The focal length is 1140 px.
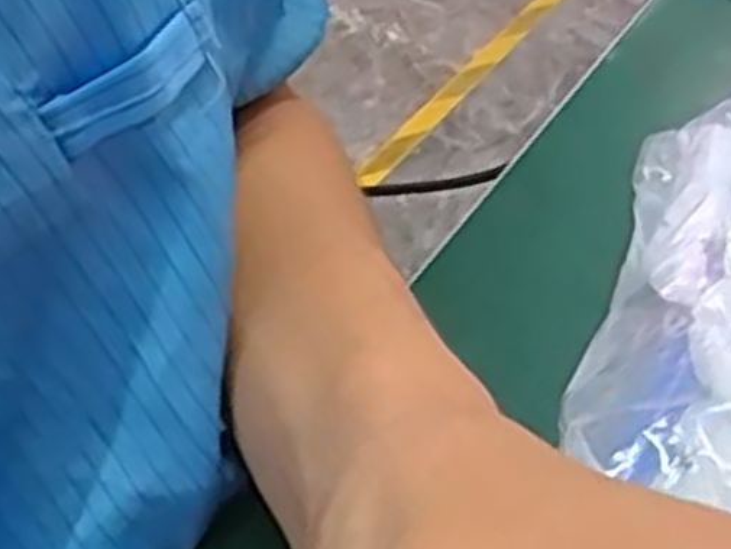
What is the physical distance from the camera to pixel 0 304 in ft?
0.810

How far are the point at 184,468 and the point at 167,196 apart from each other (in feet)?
0.207

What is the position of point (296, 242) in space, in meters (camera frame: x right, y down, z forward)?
(-0.016, -0.008, 0.294)

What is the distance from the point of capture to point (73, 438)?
10.64 inches

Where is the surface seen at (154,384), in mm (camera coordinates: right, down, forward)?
(-45, 23, 266)

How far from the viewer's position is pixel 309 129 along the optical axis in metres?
0.361

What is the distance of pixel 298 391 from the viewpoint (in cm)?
23.6

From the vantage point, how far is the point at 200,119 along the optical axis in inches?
9.94

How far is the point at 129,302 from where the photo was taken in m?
0.261

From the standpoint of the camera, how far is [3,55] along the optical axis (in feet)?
0.744

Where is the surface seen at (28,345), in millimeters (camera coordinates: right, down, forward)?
(-68, 14, 257)

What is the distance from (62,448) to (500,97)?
50.79 inches

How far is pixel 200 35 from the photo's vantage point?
247 millimetres

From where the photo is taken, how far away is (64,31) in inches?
9.06

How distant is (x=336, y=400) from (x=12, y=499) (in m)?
0.089
